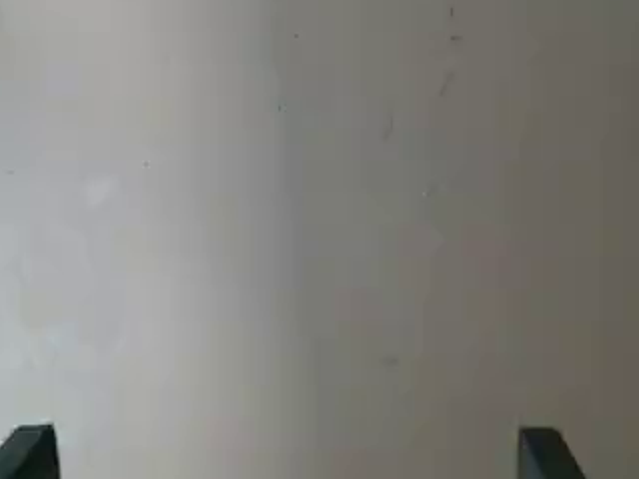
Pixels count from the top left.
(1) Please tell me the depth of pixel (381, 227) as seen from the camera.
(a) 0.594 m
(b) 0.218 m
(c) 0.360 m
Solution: (a)
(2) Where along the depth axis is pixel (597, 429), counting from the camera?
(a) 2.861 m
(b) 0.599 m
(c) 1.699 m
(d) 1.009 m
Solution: (b)
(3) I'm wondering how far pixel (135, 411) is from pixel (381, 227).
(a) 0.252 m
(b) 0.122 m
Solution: (a)
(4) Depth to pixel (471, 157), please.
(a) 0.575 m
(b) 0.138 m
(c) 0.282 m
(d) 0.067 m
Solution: (a)
